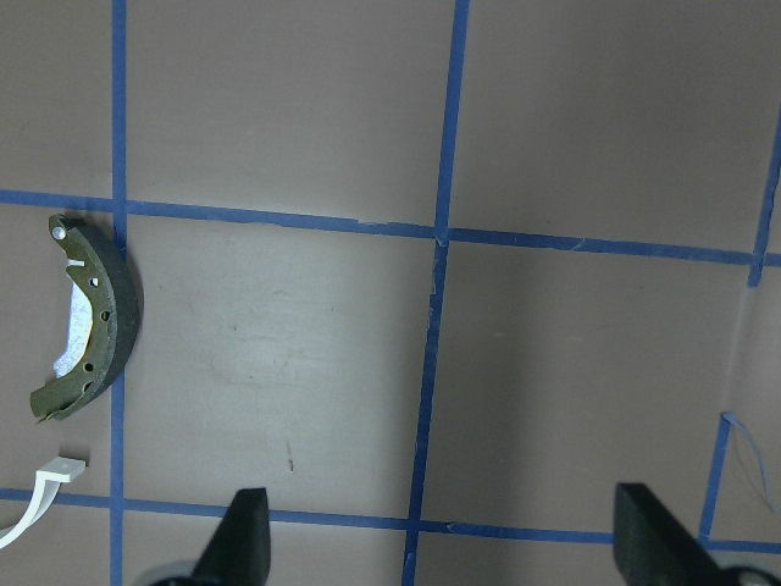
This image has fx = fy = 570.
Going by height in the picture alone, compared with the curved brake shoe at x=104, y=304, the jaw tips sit lower.
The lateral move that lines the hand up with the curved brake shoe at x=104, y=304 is 22 centimetres left.
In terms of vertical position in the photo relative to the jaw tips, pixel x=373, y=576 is further down.
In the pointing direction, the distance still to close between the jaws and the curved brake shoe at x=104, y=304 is 25 centimetres.
